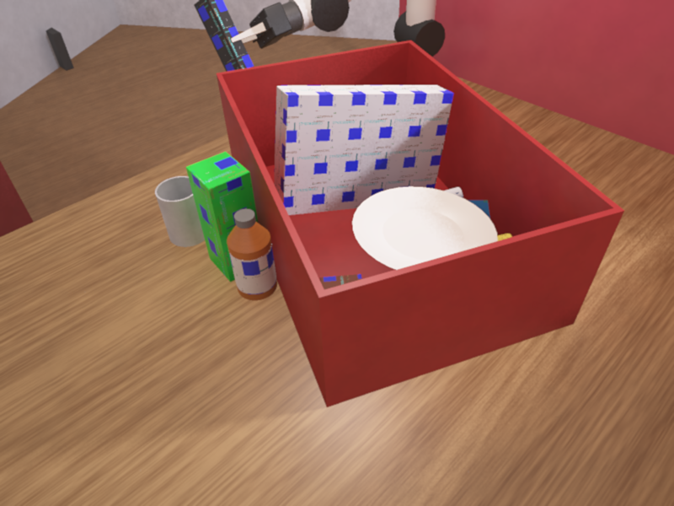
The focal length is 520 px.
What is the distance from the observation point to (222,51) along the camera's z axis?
1.104 meters

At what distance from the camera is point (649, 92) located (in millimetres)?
1100

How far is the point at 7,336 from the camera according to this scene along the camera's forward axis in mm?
803

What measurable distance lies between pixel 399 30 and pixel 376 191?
588 millimetres

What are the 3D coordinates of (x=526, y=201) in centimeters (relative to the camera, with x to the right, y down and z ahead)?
(29.7, -8.1, 81.5)

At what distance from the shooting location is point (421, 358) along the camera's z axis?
70.5cm

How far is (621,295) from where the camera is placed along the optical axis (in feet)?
2.741

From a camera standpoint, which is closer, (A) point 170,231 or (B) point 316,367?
(B) point 316,367

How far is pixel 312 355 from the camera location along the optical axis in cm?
70.0

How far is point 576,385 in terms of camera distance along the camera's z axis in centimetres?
71.7

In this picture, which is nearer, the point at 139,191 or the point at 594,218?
the point at 594,218

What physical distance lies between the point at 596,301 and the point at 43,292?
905 millimetres

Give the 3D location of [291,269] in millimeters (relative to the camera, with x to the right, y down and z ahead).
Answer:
(-61, 22, 692)

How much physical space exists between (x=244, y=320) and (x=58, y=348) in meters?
0.279

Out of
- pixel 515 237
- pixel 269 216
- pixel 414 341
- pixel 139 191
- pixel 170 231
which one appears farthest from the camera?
pixel 139 191

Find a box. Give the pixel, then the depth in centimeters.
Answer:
[355,142], 86.5 centimeters

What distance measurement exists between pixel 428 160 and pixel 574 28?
528 mm

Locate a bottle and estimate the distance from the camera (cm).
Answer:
(252, 257), 78.1 cm

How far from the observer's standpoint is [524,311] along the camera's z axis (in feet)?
2.361
